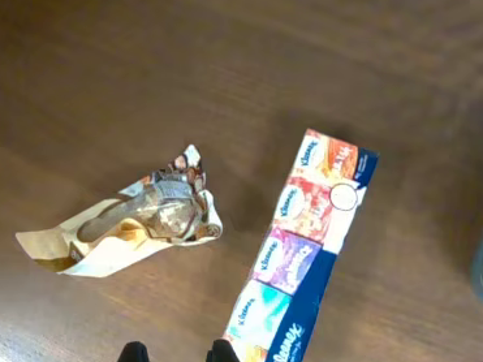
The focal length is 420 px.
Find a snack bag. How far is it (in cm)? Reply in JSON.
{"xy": [160, 215], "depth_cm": 42.8}
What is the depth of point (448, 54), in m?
0.483
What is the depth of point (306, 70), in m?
0.500
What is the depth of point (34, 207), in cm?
50.3
